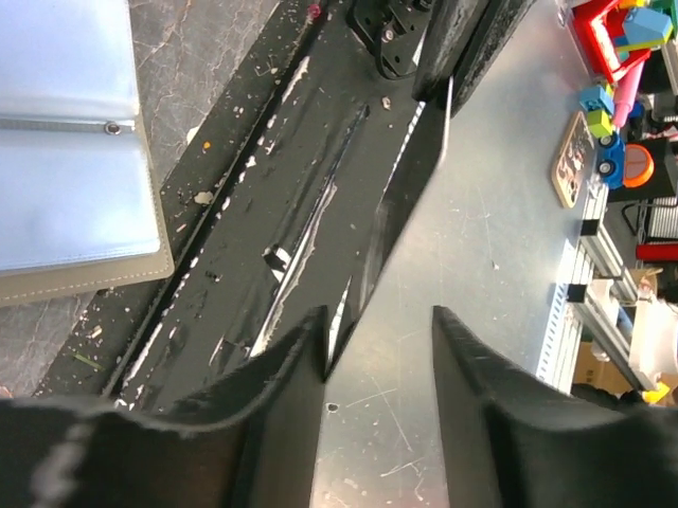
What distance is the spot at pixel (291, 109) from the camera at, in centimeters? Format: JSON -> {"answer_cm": 32.4}
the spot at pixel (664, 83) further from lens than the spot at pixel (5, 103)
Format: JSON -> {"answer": true}
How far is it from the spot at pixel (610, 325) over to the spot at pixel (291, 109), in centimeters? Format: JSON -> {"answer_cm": 63.6}
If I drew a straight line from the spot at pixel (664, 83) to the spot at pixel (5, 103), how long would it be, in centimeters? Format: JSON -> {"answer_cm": 141.4}
